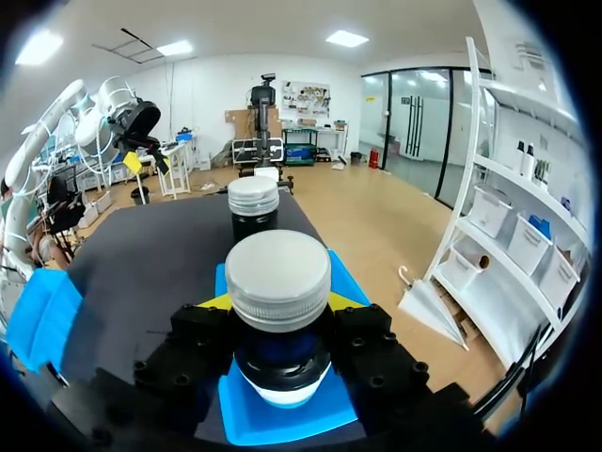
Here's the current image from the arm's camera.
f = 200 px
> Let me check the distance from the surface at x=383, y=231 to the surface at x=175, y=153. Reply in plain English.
The Euclidean distance from the surface at x=383, y=231 to the surface at x=175, y=153 measures 8.0 ft.
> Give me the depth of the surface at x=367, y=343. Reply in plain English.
The range from the camera to the surface at x=367, y=343 is 0.2 ft.
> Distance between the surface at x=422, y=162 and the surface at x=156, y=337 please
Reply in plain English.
The real-world distance between the surface at x=422, y=162 and the surface at x=156, y=337 is approximately 12.6 ft.
